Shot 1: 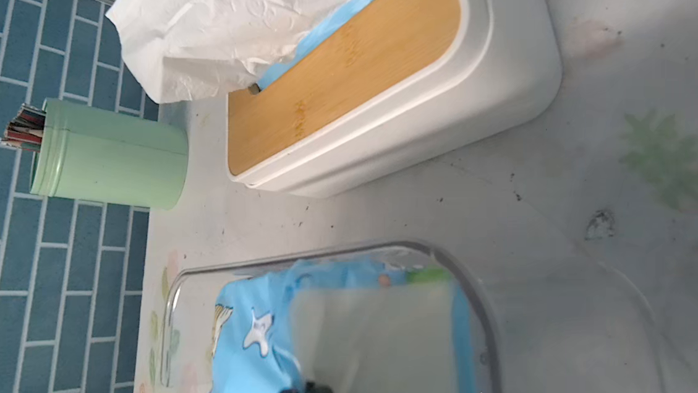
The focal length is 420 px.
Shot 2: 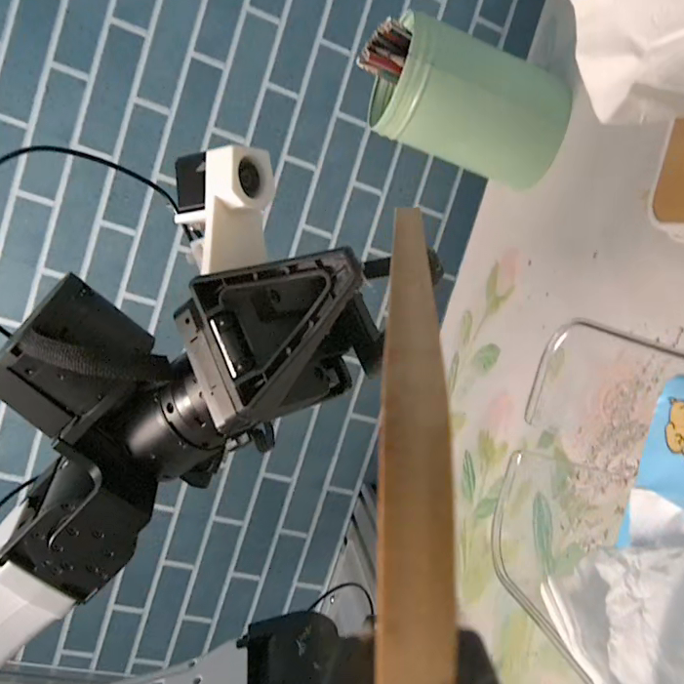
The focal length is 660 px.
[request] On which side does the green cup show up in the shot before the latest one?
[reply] left
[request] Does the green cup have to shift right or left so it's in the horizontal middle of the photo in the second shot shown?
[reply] left
